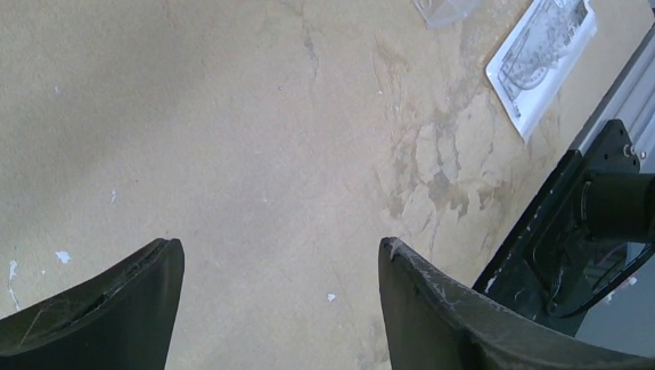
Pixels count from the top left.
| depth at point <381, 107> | 0.35 meters. |
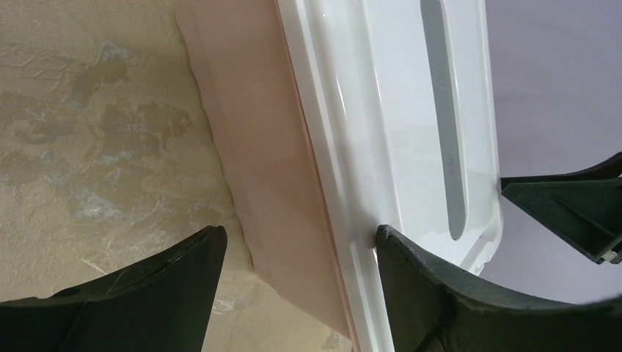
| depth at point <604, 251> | 0.24 meters. |
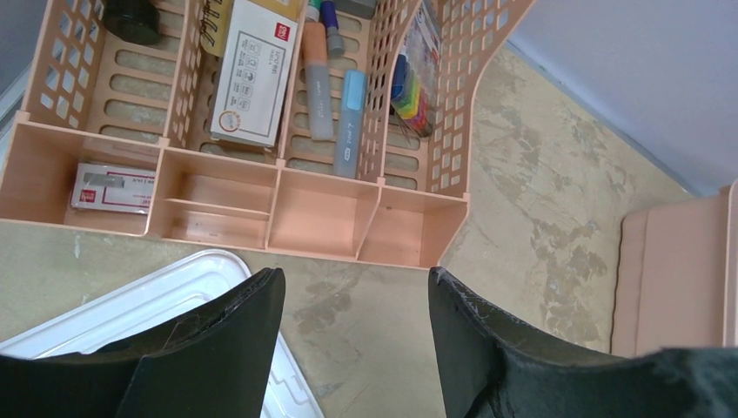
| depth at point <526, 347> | 0.07 meters. |
